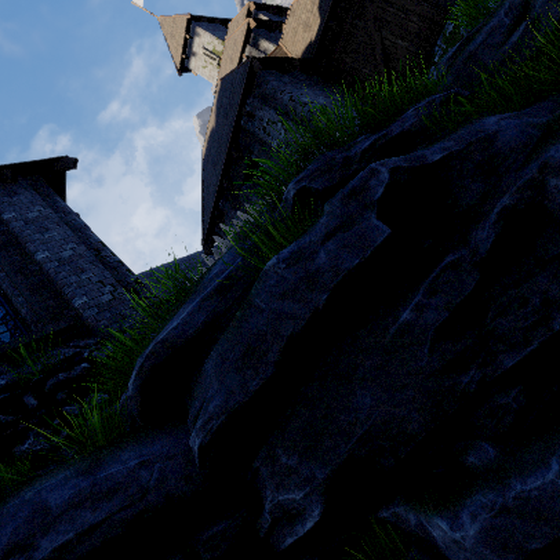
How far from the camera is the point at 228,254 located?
500 centimetres

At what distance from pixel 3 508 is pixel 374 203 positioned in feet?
14.1

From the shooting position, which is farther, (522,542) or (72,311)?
(72,311)

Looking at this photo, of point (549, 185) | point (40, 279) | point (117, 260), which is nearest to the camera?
point (549, 185)

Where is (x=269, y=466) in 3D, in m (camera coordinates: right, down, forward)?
(-0.10, 1.60, 3.89)

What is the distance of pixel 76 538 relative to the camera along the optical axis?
378 centimetres

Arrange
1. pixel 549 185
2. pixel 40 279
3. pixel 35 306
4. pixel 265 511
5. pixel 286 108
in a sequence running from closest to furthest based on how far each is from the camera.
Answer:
pixel 549 185
pixel 265 511
pixel 35 306
pixel 40 279
pixel 286 108

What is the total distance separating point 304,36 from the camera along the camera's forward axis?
50.1ft

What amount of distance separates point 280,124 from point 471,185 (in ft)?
32.7

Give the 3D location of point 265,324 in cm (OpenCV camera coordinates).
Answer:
(-13, 37, 370)

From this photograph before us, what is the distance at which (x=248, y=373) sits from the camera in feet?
12.1

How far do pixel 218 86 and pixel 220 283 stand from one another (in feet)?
45.1

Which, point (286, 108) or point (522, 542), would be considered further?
point (286, 108)

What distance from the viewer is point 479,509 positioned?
10.5 feet

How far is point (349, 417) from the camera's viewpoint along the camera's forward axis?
3598 millimetres

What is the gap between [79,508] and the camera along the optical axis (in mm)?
3888

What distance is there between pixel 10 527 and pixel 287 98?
1183cm

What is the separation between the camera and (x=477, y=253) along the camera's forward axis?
12.1 ft

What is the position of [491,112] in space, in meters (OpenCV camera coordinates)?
(2.56, -2.04, 5.30)

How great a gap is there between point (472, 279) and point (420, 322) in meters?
0.58

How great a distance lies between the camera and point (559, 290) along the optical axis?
148 inches

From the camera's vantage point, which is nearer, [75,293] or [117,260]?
[75,293]

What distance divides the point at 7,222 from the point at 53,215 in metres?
0.92
